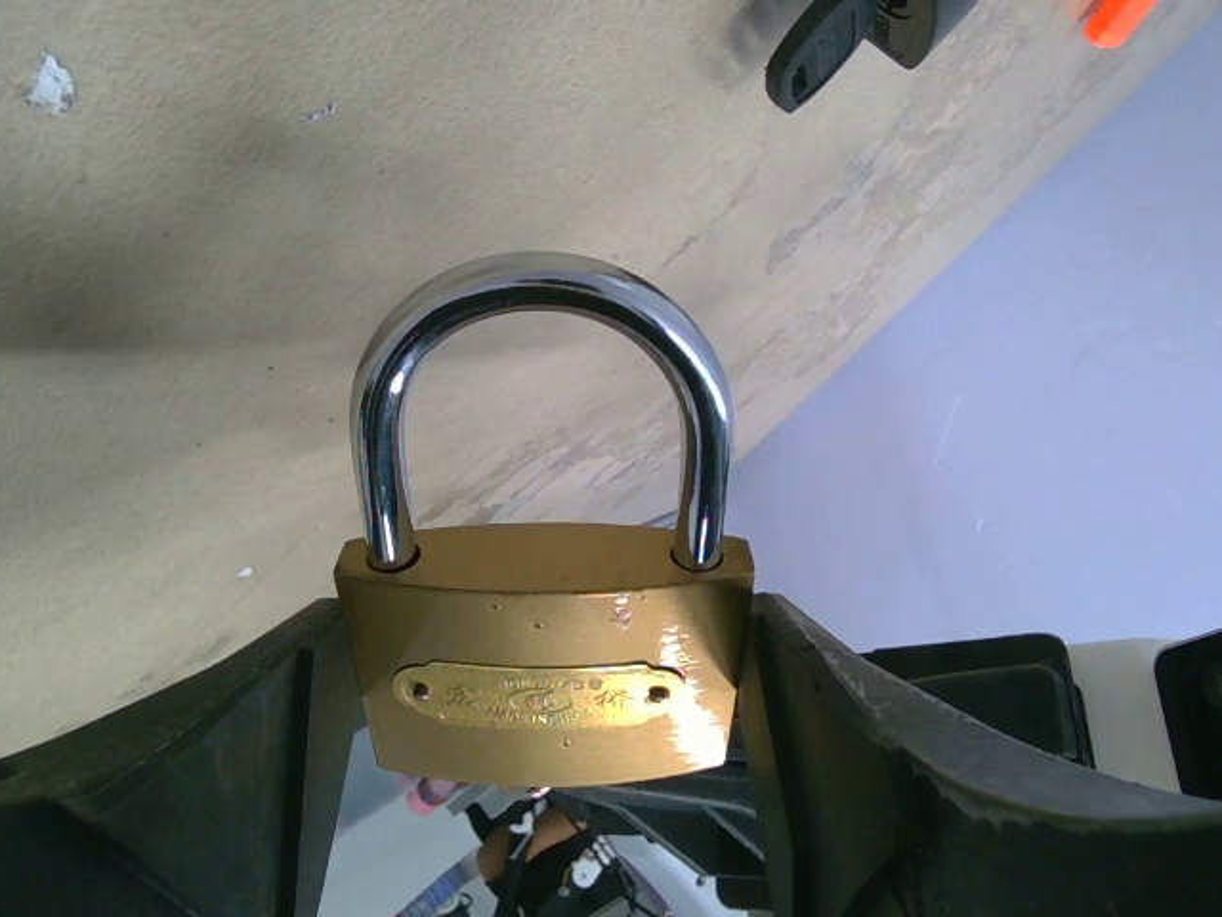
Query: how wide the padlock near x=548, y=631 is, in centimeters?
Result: roughly 6.0 cm
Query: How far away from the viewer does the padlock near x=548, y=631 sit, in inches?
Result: roughly 4.9 in
